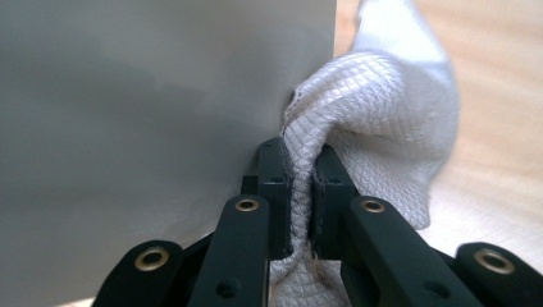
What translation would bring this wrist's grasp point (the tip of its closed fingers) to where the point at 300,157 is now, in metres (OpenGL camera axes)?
(0.001, 0.007, 0.018)

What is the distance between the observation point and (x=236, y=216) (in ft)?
0.22

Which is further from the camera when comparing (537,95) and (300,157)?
(537,95)

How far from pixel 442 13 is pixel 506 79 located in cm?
7.4

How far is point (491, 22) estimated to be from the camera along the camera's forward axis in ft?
0.65

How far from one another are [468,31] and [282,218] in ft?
0.69

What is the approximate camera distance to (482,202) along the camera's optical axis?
13.6cm

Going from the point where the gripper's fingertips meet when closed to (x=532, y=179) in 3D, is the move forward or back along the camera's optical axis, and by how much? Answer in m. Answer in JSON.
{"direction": "forward", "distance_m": 0.026}

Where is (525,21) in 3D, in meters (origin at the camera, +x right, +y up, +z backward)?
(0.178, 0.093, -0.194)

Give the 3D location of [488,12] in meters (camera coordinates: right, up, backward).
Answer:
(0.161, 0.105, -0.204)

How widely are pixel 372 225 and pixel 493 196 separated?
114mm

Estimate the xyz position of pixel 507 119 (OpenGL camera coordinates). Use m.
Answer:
(0.136, 0.020, -0.158)

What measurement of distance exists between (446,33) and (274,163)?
19.0 centimetres

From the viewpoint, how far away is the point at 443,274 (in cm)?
5.0

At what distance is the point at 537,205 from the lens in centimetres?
13.2

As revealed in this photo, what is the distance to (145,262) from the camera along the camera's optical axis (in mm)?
59

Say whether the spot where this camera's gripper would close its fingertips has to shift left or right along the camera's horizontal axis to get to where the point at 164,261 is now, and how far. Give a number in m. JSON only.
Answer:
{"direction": "left", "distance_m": 0.031}

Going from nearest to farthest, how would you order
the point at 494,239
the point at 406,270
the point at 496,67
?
1. the point at 406,270
2. the point at 494,239
3. the point at 496,67

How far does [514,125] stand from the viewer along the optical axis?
0.15 meters

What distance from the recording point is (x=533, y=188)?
13.6cm

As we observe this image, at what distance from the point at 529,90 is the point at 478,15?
75 mm

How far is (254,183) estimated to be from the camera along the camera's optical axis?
0.300 feet

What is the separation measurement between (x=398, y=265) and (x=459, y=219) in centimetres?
10.6

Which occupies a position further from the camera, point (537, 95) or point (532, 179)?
point (537, 95)

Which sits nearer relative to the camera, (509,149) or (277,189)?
(277,189)

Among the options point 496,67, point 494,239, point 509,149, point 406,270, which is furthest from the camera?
point 496,67

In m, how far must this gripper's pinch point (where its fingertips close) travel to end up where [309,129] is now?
0.02
